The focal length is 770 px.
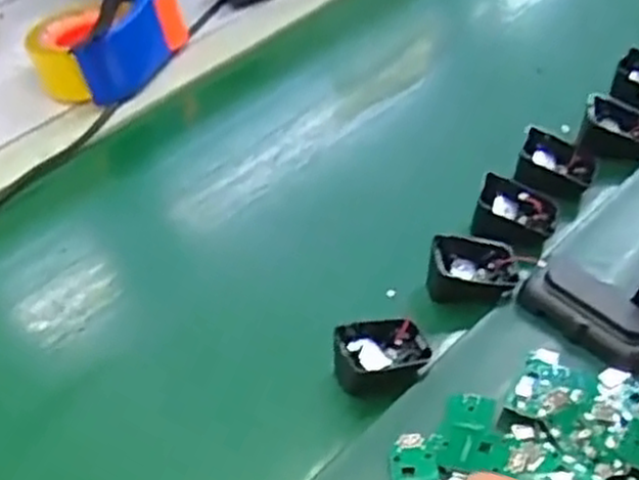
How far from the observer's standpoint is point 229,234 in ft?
2.528

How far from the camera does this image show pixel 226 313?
0.804 metres

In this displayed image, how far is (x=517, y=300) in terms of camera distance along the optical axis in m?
0.592

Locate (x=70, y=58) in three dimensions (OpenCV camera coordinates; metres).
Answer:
(-0.225, -0.158, 0.741)

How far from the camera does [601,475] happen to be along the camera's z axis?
1.536 ft

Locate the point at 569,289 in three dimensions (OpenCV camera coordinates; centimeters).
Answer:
(18.6, 3.9, 56.9)

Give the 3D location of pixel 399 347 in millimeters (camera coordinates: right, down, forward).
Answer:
(59, 80, 558)

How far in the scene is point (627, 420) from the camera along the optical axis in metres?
0.503

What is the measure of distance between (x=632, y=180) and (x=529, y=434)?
0.953 feet

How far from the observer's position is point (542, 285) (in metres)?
0.574

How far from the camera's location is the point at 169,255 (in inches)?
30.18

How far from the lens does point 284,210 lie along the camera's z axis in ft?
2.526

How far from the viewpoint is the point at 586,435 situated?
486mm
